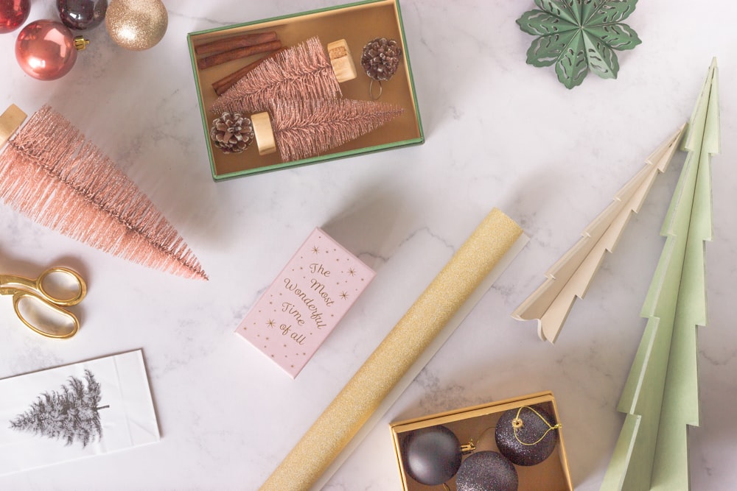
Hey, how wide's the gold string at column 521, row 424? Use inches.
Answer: Approximately 1.4in
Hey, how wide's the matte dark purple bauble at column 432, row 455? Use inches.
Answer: Approximately 2.3in
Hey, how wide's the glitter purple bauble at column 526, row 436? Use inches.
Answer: Approximately 2.3in
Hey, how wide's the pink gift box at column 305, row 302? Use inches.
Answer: Approximately 2.9in
